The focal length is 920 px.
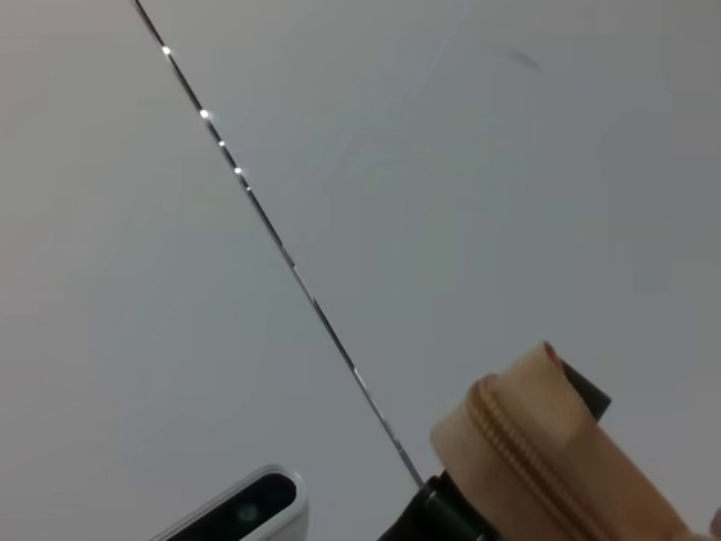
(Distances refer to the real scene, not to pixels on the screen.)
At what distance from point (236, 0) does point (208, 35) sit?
3.3 centimetres

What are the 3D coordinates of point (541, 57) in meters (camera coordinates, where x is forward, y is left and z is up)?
(0.696, -0.137, 0.161)

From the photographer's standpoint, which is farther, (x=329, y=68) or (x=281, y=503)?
(x=329, y=68)

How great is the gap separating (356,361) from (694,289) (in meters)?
0.261

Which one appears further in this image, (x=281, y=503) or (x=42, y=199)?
(x=42, y=199)

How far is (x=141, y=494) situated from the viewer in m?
0.682

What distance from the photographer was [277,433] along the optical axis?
68.4 centimetres

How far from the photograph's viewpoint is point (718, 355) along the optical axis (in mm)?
694

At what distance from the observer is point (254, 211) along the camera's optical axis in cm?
68.9

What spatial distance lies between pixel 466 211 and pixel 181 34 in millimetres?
249

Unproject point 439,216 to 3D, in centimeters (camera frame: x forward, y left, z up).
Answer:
(69.1, -5.9, 4.1)

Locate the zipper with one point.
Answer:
(549,483)

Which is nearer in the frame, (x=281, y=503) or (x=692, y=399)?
(x=281, y=503)

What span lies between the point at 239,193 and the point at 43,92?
15.8 cm

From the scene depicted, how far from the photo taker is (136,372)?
683 millimetres

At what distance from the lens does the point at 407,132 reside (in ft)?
2.272

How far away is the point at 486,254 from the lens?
69.1 cm

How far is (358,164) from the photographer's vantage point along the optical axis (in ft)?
2.266
